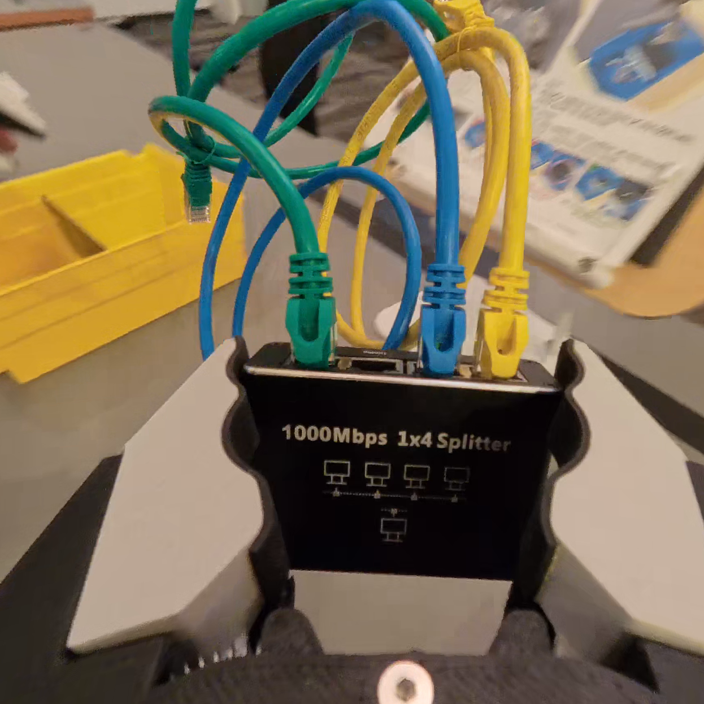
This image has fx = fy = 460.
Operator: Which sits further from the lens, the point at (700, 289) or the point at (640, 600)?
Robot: the point at (700, 289)
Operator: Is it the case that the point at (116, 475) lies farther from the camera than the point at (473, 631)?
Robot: no
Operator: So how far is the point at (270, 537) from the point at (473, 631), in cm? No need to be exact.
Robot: 30 cm
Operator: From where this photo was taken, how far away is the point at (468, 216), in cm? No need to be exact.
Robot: 37 cm
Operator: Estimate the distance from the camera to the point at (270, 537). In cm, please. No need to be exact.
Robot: 7 cm
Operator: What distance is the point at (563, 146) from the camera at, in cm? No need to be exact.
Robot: 35 cm
